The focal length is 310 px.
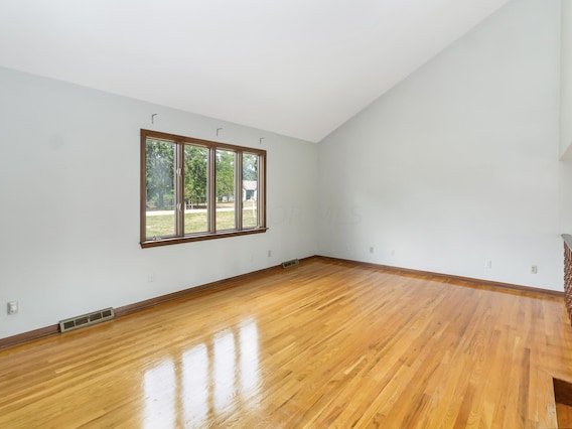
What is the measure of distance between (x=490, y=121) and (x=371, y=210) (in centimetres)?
241

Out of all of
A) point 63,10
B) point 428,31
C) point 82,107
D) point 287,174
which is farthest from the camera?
point 287,174

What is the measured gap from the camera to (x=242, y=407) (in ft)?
6.66

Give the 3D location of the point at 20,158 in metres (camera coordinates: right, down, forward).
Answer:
(-2.47, -0.52, 3.01)

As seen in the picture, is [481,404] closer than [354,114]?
Yes

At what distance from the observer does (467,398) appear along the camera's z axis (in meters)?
2.05

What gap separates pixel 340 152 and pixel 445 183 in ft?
7.08

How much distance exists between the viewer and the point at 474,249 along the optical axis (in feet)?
15.8

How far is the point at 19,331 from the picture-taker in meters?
3.05

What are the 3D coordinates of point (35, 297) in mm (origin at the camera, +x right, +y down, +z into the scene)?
(-2434, 811, 3141)

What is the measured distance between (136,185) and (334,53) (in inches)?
122

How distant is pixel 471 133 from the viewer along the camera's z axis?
15.7ft

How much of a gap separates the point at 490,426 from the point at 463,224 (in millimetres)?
3679

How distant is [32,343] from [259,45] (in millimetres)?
3832

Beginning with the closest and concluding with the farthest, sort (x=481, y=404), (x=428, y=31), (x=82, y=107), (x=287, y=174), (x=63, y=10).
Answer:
(x=481, y=404), (x=63, y=10), (x=82, y=107), (x=428, y=31), (x=287, y=174)

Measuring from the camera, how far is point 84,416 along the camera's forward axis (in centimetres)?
198

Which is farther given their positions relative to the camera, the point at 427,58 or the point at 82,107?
the point at 427,58

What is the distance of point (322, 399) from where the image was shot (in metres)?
2.08

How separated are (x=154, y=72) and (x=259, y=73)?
127cm

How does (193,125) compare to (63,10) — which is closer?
(63,10)

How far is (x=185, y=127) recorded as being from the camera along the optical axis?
433 centimetres

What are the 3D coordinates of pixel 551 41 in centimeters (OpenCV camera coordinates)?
(362, -235, 409)

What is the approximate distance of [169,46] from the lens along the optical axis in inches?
128
